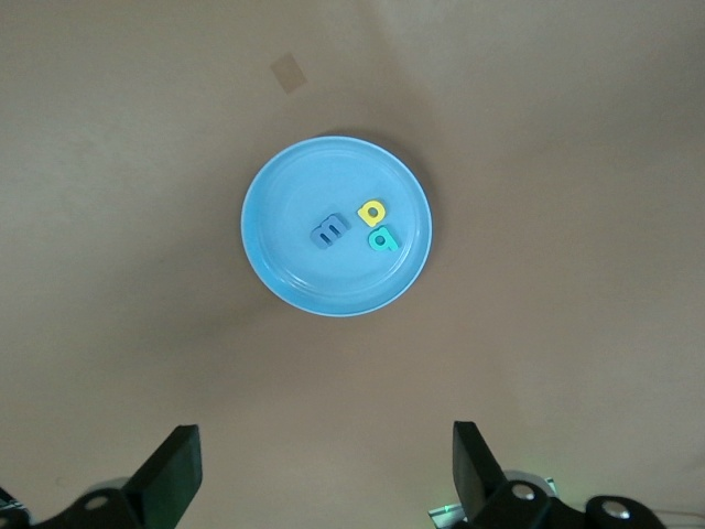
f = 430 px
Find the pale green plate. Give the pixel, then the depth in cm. There isn't a pale green plate in this view.
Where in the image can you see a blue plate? (x=288, y=265)
